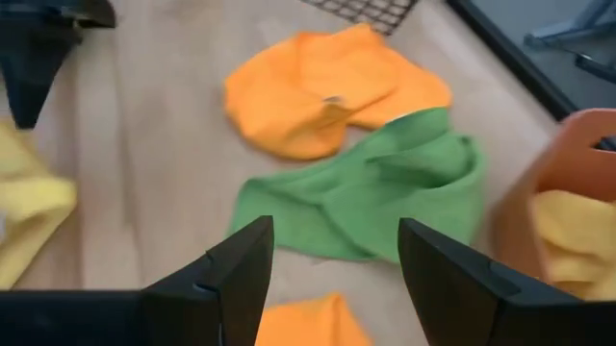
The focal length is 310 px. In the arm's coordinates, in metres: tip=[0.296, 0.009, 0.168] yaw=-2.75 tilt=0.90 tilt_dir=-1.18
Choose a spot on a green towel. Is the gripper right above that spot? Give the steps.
Green towel: pixel (409, 174)
Where the gripper would land: (323, 300)
Gap right in the picture ~ 0.073 m
Gap up in the picture ~ 0.094 m
Picture right, in the arm's axes = (cos(yaw), sin(yaw)) = (cos(-2.75), sin(-2.75)) = (-0.924, -0.382)
Picture up, in the arm's axes = (-sin(yaw), cos(yaw)) = (0.382, -0.924)
Move = gap right * picture right + gap up * picture up = 0.073 * (-0.924, -0.382) + 0.094 * (0.382, -0.924) = (-0.032, -0.115) m
New position = tip + move = (0.296, 0.009) + (-0.032, -0.115) = (0.264, -0.106) m
Length of the move = sqrt((-0.032)**2 + (-0.115)**2) = 0.119 m
Lined up (within 0.02 m)? 0.119 >= 0.02, so no
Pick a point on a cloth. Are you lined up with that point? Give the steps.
Cloth: pixel (325, 81)
Where the gripper would land: (323, 300)
Gap right in the picture ~ 0.008 m
Gap up in the picture ~ 0.244 m
Picture right, in the arm's axes = (cos(yaw), sin(yaw)) = (cos(-2.75), sin(-2.75)) = (-0.924, -0.382)
Picture up, in the arm's axes = (-sin(yaw), cos(yaw)) = (0.382, -0.924)
Move = gap right * picture right + gap up * picture up = 0.008 * (-0.924, -0.382) + 0.244 * (0.382, -0.924) = (0.086, -0.229) m
New position = tip + move = (0.296, 0.009) + (0.086, -0.229) = (0.382, -0.220) m
Length of the move = sqrt(0.086**2 + (-0.229)**2) = 0.245 m
Lined up (within 0.02 m)? 0.245 >= 0.02, so no
